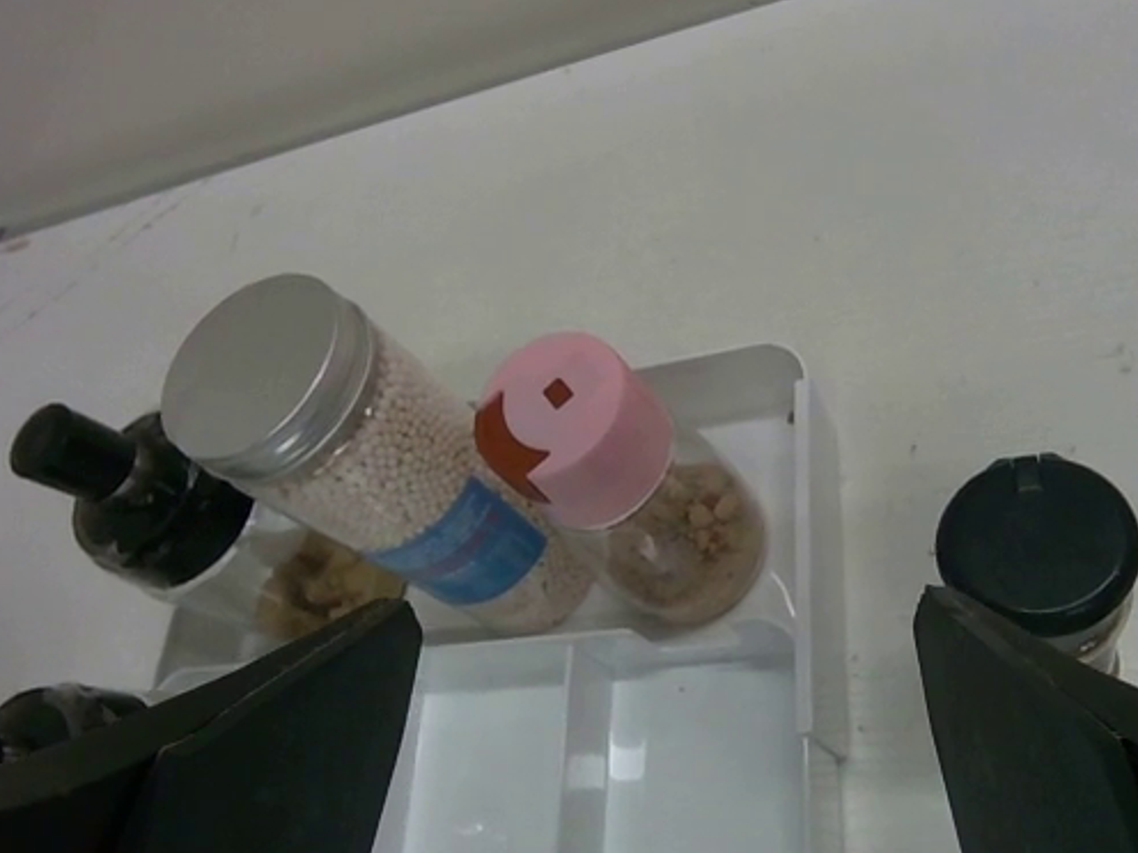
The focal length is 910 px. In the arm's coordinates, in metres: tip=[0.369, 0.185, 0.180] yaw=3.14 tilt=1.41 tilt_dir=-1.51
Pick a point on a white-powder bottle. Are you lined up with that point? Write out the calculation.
White-powder bottle: pixel (290, 397)
Where the gripper would land if lowered vertically: (870, 797)
Gap right in the image: about -0.101 m
Gap up in the image: about 0.075 m
Image right, in the arm's axes = (cos(yaw), sin(yaw)) = (cos(3.14), sin(3.14)) = (-1.000, 0.002)
Image up, in the arm's axes = (-sin(yaw), cos(yaw)) = (-0.002, -1.000)
Move = gap right * image right + gap up * image up = -0.101 * (-1.000, 0.002) + 0.075 * (-0.002, -1.000) = (0.101, -0.075) m
New position = tip + move = (0.369, 0.185) + (0.101, -0.075) = (0.470, 0.110) m
Length of the move = sqrt(0.101^2 + (-0.075)^2) = 0.126 m
Lined up (within 0.02 m)? 0.126 >= 0.02, so no
